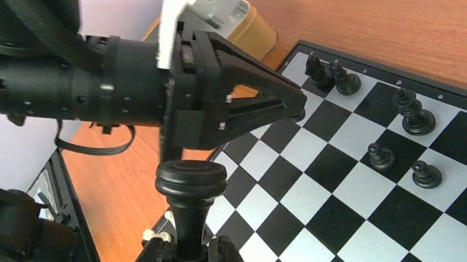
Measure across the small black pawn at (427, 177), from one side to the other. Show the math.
Physical size ~ 1.6 cm
Edges: (427, 164), (427, 188)
Size in the image = 188 - 164 = 24 px
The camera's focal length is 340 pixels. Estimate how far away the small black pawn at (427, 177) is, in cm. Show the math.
Distance = focal length * physical size / size in the image = 340 * 1.6 / 24 = 22.7 cm
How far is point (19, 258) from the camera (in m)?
0.434
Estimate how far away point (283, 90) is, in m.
0.226
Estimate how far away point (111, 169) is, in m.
0.545
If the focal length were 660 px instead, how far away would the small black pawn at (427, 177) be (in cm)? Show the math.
Distance = focal length * physical size / size in the image = 660 * 1.6 / 24 = 44.0 cm
